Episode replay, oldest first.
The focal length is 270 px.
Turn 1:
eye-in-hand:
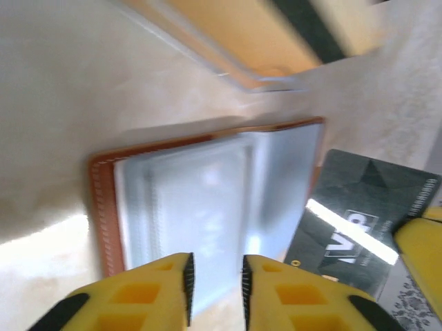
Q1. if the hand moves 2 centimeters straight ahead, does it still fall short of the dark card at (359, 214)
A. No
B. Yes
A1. B

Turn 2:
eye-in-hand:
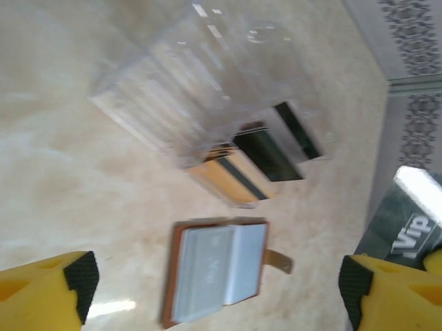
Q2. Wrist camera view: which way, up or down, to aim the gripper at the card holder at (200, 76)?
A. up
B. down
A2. A

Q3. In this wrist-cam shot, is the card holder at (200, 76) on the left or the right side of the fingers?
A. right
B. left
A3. B

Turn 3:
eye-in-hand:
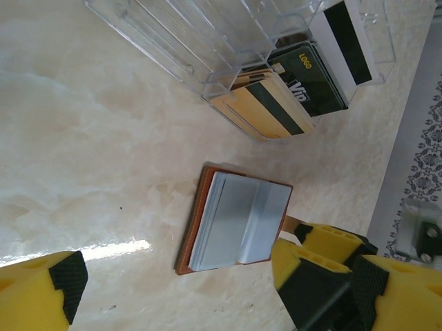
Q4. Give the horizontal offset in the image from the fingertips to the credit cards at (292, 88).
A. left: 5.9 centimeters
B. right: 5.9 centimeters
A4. B

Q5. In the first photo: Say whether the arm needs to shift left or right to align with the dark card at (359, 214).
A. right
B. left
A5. A

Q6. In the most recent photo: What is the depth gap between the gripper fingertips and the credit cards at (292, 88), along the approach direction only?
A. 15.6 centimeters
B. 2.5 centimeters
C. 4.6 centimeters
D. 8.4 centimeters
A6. A

